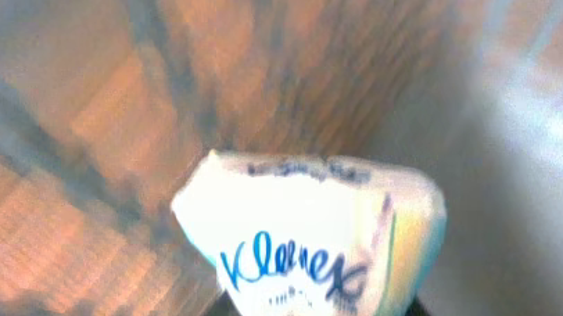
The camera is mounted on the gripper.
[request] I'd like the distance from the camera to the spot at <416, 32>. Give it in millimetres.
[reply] Somewhere near 277 millimetres.
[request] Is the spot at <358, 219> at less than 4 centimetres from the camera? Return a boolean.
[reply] False
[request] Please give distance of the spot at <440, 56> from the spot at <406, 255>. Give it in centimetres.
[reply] Around 27 centimetres, point to point.
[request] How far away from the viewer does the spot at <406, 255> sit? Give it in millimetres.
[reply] Approximately 70 millimetres.
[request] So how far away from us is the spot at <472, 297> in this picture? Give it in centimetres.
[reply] It's 26 centimetres away.
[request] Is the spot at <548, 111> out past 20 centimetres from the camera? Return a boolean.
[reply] True
